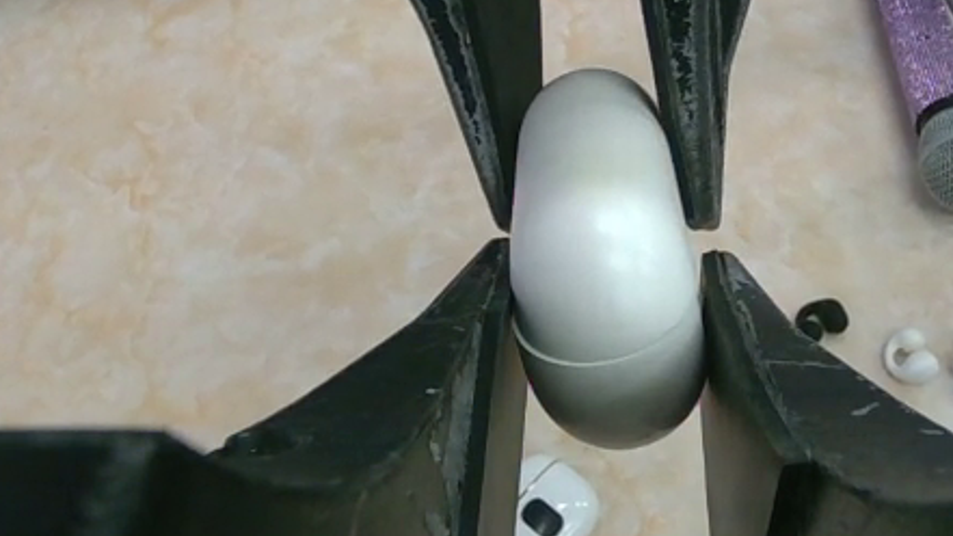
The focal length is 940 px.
Prompt: How far should I advance the hand so its fingertips are level with the white earbud located at [908, 364]?
1. 21.6 inches
2. 5.2 inches
3. 13.5 inches
4. 8.4 inches
Response: 2. 5.2 inches

Prompt: If you want to line up with the white earbud located at [908, 364], is it a left or a right move?
1. right
2. left
Response: 1. right

